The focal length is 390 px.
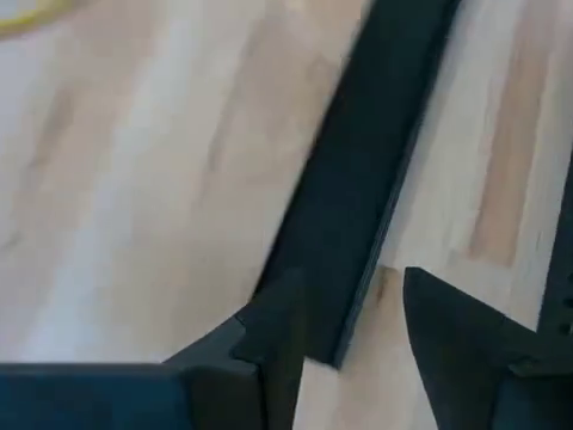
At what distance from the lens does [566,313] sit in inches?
7.82

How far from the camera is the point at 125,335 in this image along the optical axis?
0.161 meters

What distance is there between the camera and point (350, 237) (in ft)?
0.604

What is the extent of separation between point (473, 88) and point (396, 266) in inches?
4.42

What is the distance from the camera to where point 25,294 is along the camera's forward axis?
0.512 ft

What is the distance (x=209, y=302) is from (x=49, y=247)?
0.065 m

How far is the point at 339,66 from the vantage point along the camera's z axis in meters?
0.195

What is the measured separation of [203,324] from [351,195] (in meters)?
0.089

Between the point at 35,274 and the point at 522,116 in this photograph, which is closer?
the point at 35,274

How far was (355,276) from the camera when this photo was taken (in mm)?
182

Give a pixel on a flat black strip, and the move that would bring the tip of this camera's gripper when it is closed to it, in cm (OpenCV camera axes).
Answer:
(351, 215), offset (1.1, -2.0, 7.8)

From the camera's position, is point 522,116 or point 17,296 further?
point 522,116

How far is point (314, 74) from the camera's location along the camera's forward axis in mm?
191

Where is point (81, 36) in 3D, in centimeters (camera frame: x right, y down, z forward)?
(-8.6, -7.5, 17.2)

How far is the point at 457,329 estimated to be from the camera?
0.068 meters

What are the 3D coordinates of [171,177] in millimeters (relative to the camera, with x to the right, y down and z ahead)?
(-49, -16, 172)

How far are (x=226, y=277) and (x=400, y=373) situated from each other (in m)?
0.095

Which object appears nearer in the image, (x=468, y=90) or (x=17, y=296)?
(x=17, y=296)
